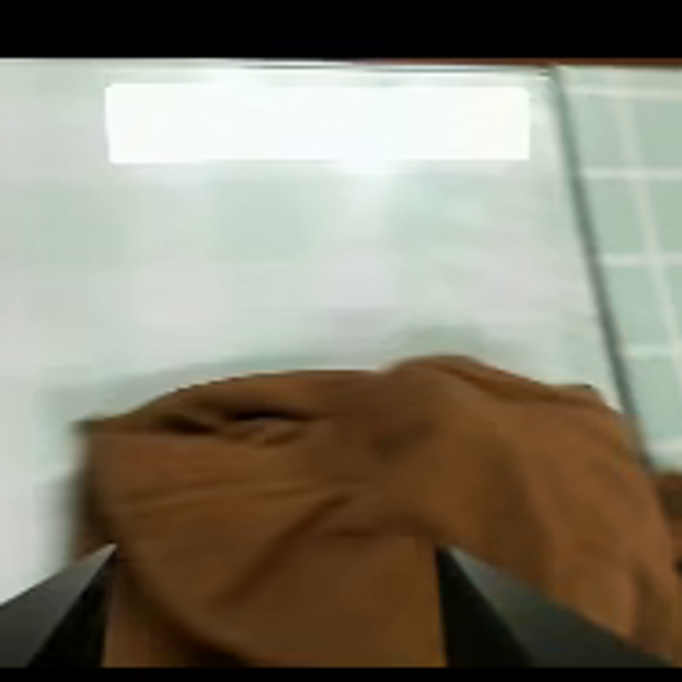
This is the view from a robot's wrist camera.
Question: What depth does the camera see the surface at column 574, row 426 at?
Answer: 39.6 cm.

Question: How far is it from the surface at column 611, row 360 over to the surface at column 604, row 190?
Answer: 9.8 cm.

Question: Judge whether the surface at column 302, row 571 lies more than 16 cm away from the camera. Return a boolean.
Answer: True

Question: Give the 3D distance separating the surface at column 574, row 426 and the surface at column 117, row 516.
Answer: 21.3 cm.

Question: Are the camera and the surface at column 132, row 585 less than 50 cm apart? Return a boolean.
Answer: True

